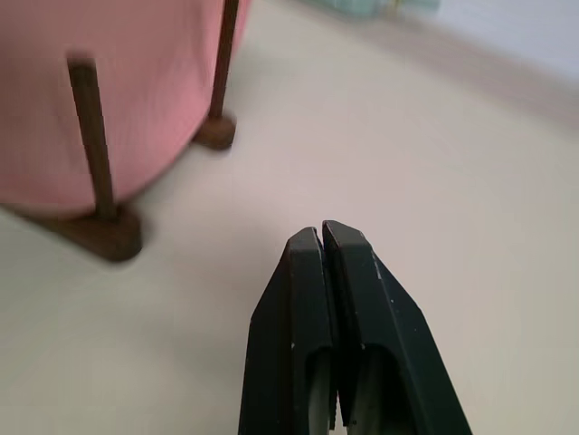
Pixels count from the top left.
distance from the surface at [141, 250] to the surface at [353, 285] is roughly 14 cm
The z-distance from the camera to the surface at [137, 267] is 18 cm.
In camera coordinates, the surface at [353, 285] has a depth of 7 cm.
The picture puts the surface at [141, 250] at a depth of 18 cm.
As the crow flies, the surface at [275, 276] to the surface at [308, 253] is 1 cm.
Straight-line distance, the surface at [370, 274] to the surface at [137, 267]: 14 cm.
